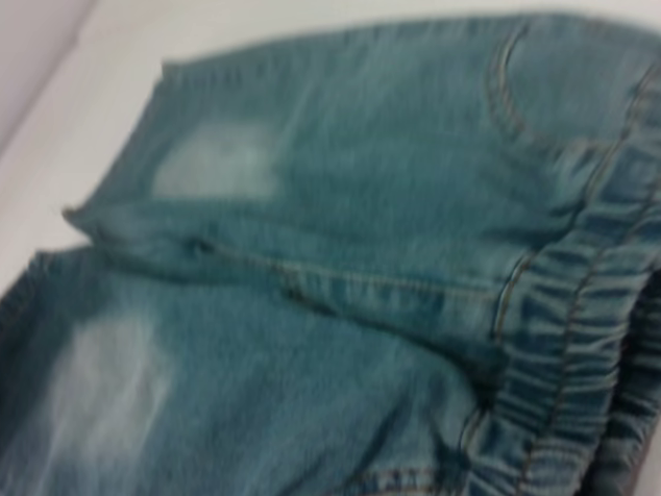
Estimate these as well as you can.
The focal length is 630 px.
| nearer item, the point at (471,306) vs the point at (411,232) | the point at (471,306) |
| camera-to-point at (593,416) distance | 20cm |
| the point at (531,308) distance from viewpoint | 22cm |
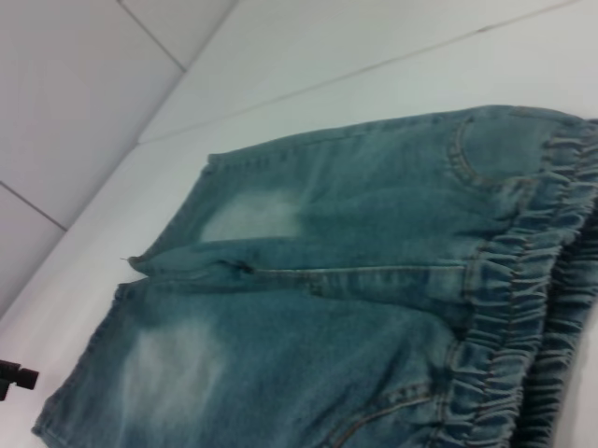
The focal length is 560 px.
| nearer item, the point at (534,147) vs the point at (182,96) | the point at (534,147) |
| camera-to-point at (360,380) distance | 33cm |
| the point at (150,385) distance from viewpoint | 49cm |
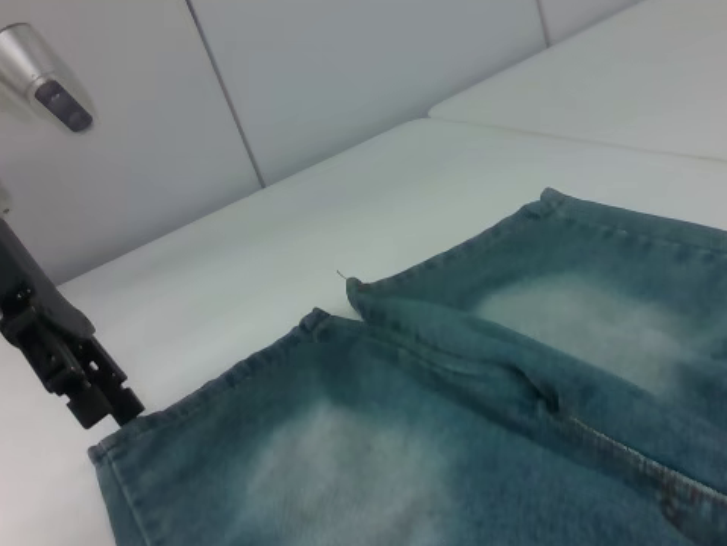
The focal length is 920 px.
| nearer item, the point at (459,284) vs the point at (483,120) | the point at (459,284) |
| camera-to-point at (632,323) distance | 50cm |
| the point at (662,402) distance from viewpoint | 41cm |
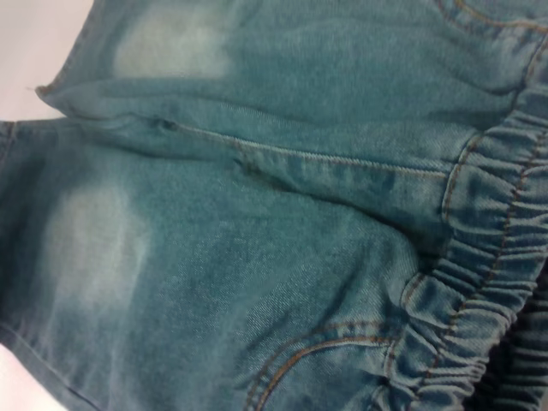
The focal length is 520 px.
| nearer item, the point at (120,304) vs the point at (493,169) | the point at (493,169) |
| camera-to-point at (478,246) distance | 20cm |
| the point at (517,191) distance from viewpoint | 19cm |
